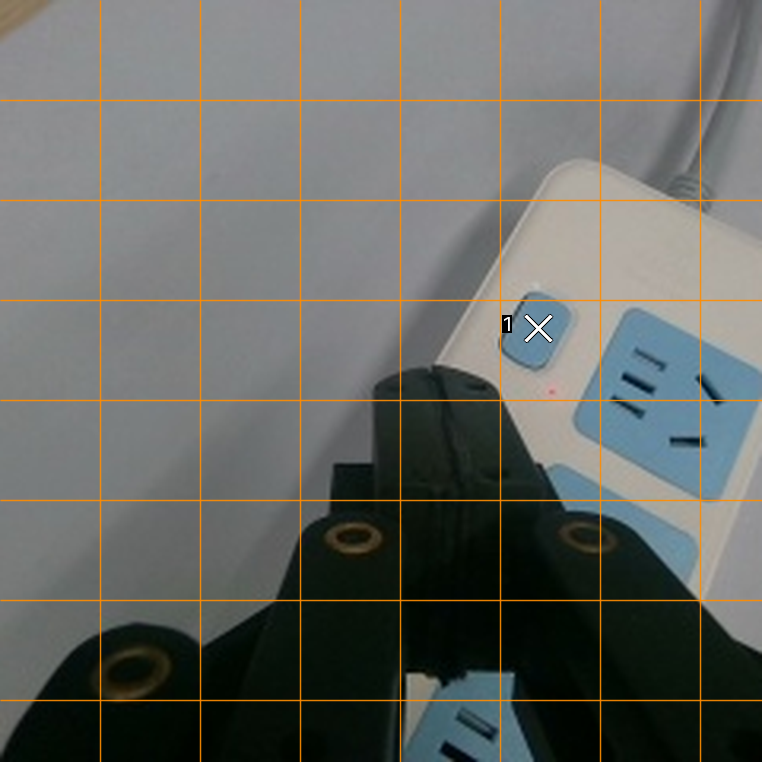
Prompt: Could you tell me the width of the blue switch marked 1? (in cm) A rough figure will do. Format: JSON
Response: {"answer_cm": 1}

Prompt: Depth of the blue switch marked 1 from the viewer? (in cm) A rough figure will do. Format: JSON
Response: {"answer_cm": 15}

